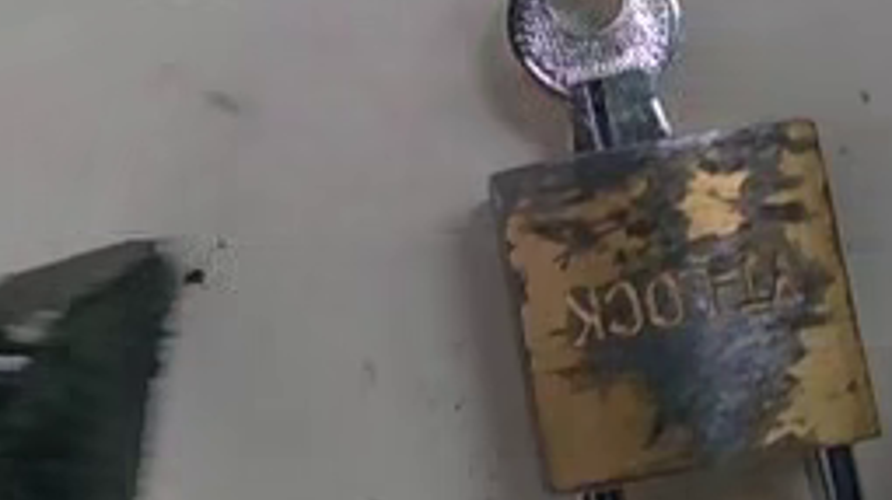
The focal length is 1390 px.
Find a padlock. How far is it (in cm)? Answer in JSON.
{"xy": [676, 263], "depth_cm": 9.6}
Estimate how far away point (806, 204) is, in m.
0.096
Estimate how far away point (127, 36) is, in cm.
10.9
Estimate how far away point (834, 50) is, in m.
0.106
